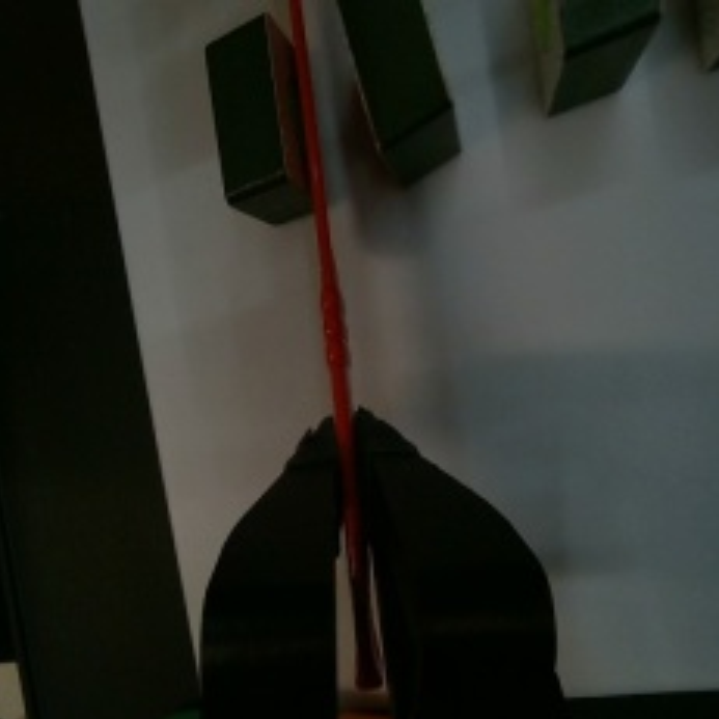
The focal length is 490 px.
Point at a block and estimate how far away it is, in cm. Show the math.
Location: (409, 107)
Edges: (361, 96), (441, 72)
Apparent size = sqrt((441 - 361)**2 + (96 - 72)**2) = 84 px
Real size ~ 2.1 cm
Depth = focal length * real size / apparent size = 490 * 2.1 / 84 = 12.2 cm
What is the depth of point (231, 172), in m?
0.144
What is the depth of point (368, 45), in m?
0.127
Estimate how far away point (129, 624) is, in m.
0.214
